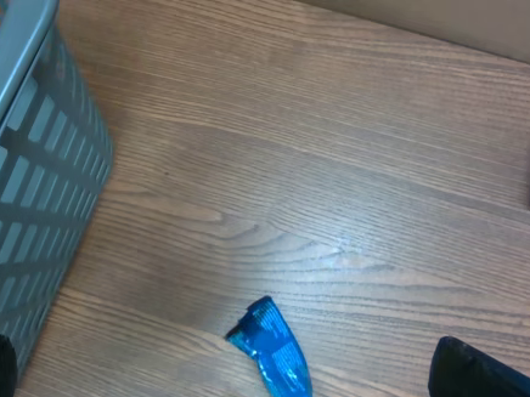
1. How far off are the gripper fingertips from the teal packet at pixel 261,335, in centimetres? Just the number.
29.9
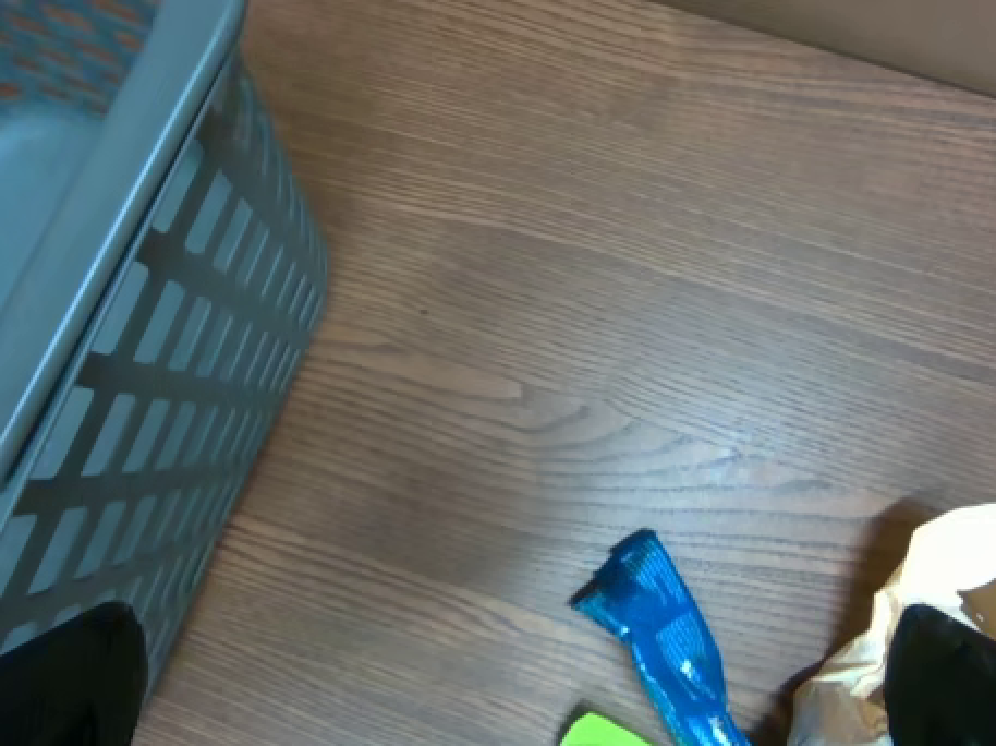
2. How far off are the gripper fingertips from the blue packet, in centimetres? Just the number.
30.2
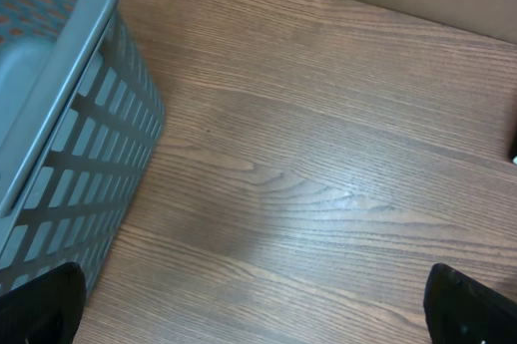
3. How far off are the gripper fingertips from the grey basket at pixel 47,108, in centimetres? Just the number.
12.6
